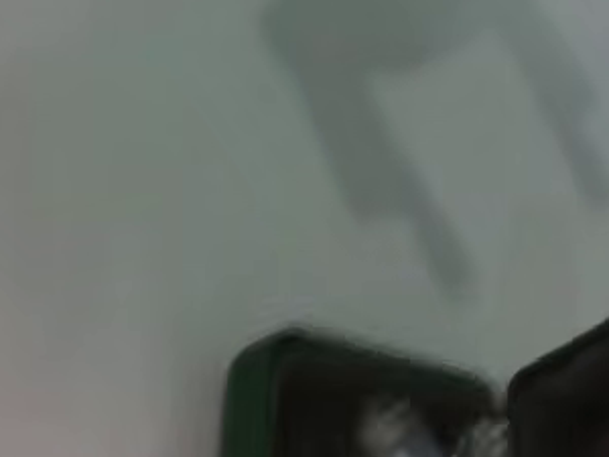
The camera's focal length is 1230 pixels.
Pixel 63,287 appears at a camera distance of 0.243 meters.
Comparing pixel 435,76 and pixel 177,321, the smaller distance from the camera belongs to pixel 177,321.
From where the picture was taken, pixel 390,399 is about 0.262 meters away.
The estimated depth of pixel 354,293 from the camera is 0.284 meters.
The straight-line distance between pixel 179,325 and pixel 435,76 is 0.114 meters.
